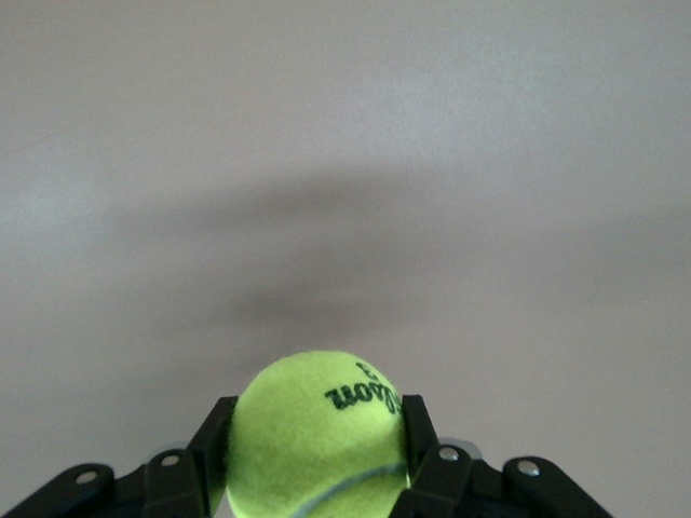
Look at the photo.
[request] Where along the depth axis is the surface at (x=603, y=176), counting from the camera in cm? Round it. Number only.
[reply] 30
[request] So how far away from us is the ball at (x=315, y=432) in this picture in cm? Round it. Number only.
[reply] 12
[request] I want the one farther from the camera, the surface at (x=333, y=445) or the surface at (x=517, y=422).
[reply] surface at (x=517, y=422)
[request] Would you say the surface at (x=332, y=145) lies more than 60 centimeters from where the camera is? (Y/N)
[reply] N
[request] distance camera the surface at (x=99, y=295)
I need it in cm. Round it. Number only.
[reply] 35
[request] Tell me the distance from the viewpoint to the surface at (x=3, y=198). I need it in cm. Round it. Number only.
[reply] 33
